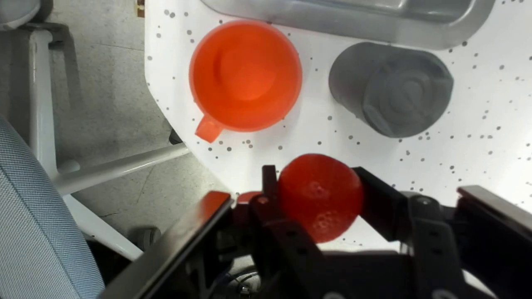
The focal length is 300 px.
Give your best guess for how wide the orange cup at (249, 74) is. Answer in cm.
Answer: 5.8 centimetres
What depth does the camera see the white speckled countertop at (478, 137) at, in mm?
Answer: 224 millimetres
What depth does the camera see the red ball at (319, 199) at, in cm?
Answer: 13.3 centimetres
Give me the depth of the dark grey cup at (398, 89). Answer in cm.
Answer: 14.3 centimetres
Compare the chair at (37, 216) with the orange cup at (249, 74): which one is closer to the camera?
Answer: The orange cup
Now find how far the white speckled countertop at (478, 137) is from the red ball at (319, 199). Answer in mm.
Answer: 164 millimetres
